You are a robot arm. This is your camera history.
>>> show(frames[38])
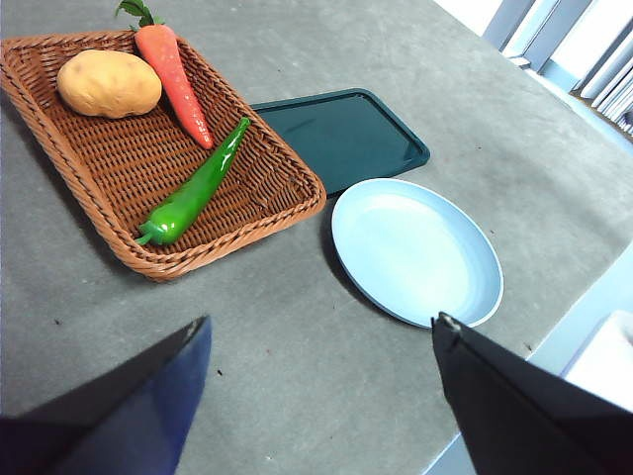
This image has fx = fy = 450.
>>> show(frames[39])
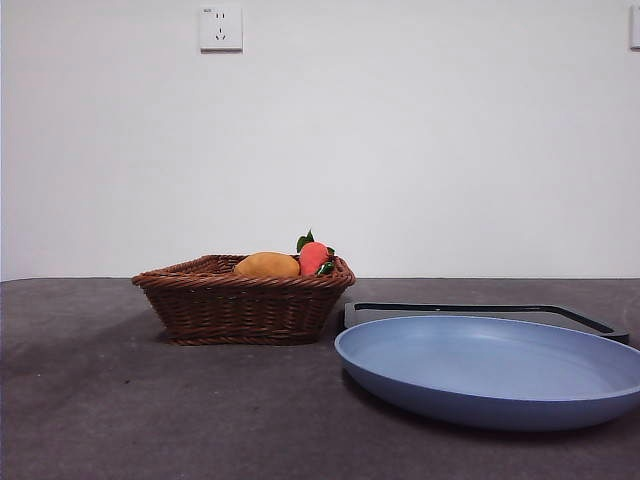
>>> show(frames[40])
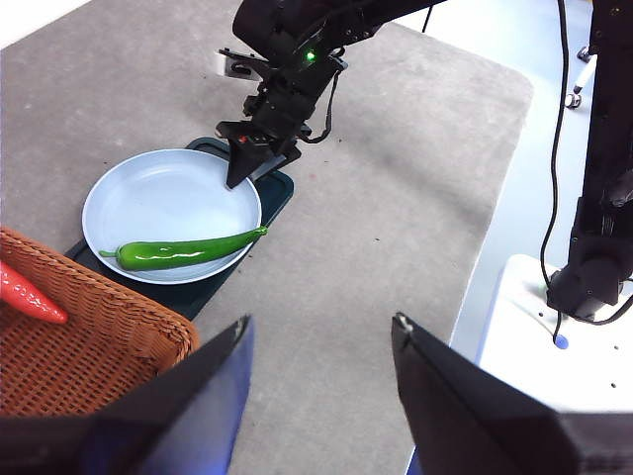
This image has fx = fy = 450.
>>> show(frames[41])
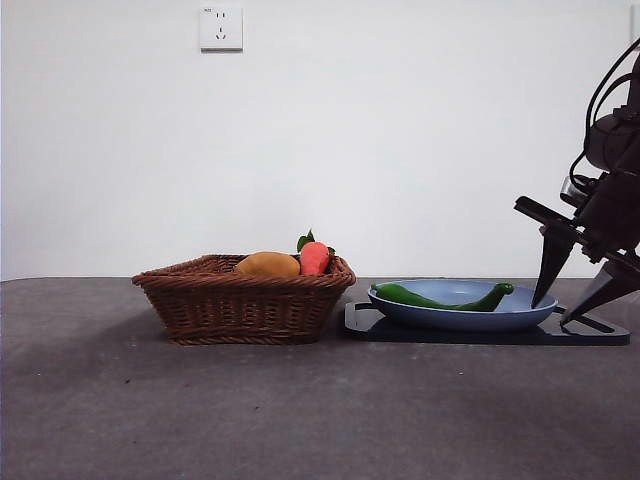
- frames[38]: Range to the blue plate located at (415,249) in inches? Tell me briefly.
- Approximately 20.0 inches.
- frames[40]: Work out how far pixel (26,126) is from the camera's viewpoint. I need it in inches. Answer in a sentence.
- Its depth is about 24.2 inches.
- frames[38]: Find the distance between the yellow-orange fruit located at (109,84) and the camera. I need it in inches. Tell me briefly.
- Close to 16.5 inches.
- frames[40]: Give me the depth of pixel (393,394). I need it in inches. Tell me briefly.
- Around 18.5 inches.
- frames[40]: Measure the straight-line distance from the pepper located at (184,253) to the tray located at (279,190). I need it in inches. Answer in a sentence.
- They're about 6.3 inches apart.
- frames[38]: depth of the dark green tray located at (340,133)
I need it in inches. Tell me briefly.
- Roughly 23.5 inches.
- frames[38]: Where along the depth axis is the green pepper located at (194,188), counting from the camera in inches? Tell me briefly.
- About 15.7 inches from the camera.
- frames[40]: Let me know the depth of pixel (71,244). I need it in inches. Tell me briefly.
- About 20.5 inches.
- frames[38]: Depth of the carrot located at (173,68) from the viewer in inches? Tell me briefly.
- About 18.2 inches.
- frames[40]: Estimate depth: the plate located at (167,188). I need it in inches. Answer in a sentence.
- I'd say 22.9 inches.
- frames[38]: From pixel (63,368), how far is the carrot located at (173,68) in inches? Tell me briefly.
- Just about 12.0 inches.
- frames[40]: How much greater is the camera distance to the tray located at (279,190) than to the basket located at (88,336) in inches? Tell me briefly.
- Approximately 6.1 inches.
